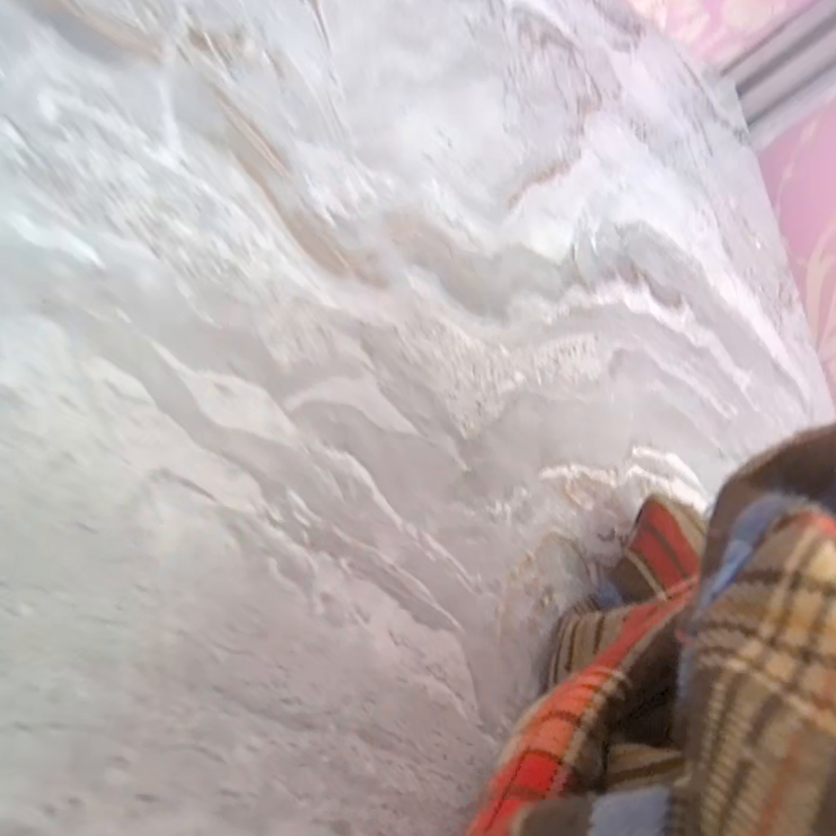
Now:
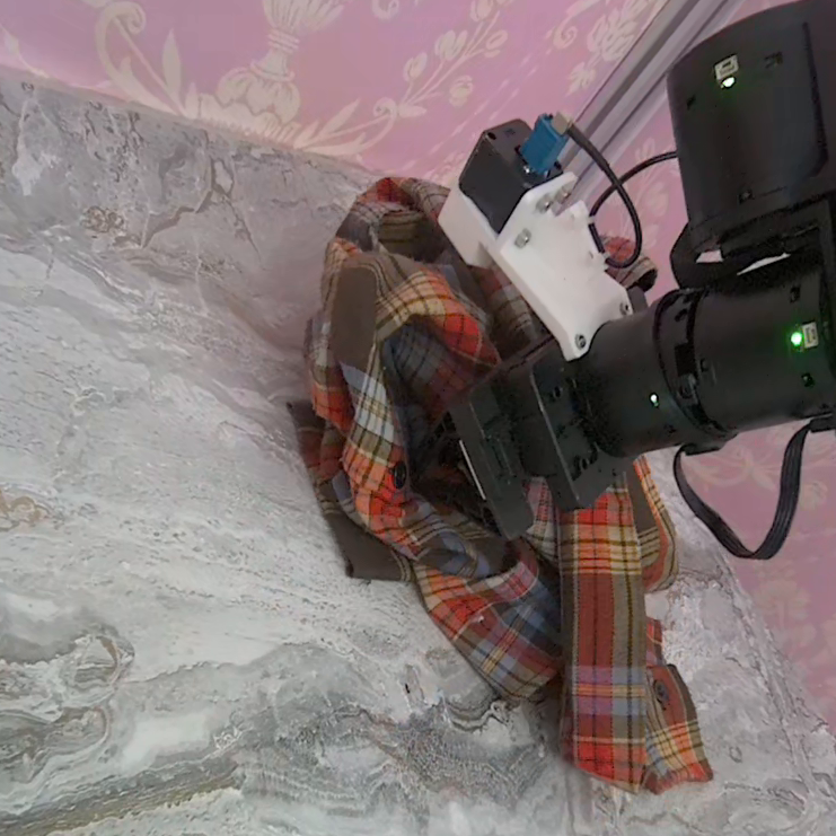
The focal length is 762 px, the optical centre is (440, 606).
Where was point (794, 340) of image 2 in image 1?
out of view
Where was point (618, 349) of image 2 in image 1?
out of view
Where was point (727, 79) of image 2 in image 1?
moved
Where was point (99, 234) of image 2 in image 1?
out of view
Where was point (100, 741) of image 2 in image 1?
out of view
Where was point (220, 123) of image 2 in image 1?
out of view
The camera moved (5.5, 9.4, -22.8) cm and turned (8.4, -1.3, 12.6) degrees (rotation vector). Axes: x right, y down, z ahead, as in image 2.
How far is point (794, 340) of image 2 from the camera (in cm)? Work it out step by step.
Match in image 1: out of view, so can't triangulate
Depth ≈ 25.6 cm
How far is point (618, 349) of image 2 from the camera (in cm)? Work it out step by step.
Match in image 1: out of view, so can't triangulate
Depth ≈ 30.9 cm
